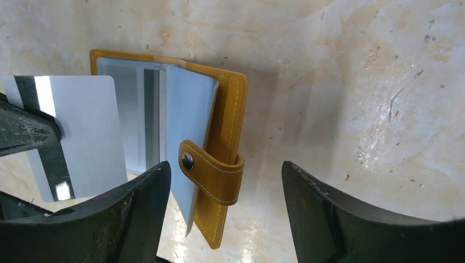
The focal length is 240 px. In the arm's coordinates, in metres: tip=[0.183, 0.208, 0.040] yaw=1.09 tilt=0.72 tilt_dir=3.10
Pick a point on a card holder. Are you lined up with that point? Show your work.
Card holder: pixel (215, 171)
Going straight down, the gripper lands at: (226, 165)
Gap right in the image ≈ 0.008 m (as if seen from straight overhead; perspective puts the point's pixel left of the landing spot)
Gap up in the image ≈ 0.011 m (as if seen from straight overhead; perspective puts the point's pixel below the landing spot)
Image right, in the arm's axes = (cos(yaw), sin(yaw)) = (cos(1.09), sin(1.09)) = (0.462, 0.887)
Image up, in the arm's axes = (-sin(yaw), cos(yaw)) = (-0.887, 0.462)
Move = gap right × image right + gap up × image up = 0.008 × (0.462, 0.887) + 0.011 × (-0.887, 0.462) = (-0.006, 0.012) m
Target = tip + move = (0.183, 0.208) + (-0.006, 0.012) = (0.177, 0.220) m
Length of the move = √((-0.006)² + 0.012²) = 0.013 m
Lined up (within 0.02 m)? 0.013 < 0.02, so yes
